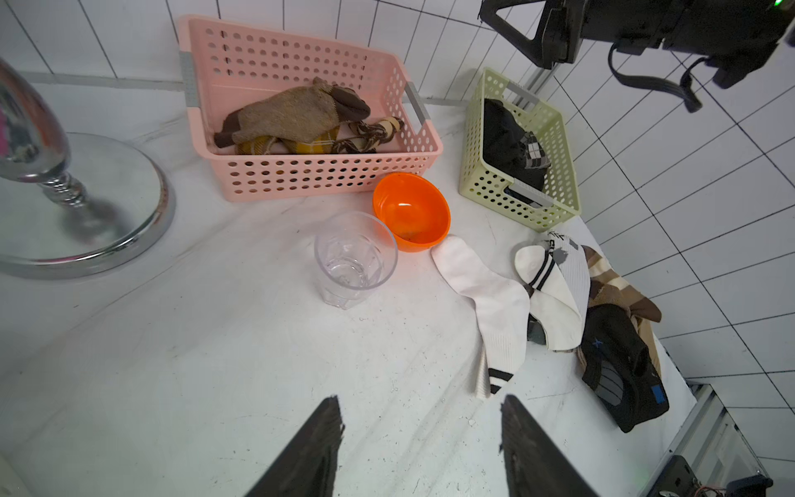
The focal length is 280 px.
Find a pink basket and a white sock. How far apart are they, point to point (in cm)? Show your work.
Pink basket: at (244, 63), depth ≈ 39.2 cm
White sock: at (498, 294), depth ≈ 41.4 cm
Difference in the image plane ≈ 47.7 cm
Depth difference = 41.4 - 39.2 = 2.2 cm
Straight-line distance = √(difference in the image plane² + depth difference²) = √(47.7² + 2.2²) = 47.8 cm
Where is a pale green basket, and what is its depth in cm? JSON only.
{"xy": [484, 182], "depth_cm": 46.2}
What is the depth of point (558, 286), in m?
0.434
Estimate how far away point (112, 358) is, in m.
0.238
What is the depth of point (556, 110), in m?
0.617
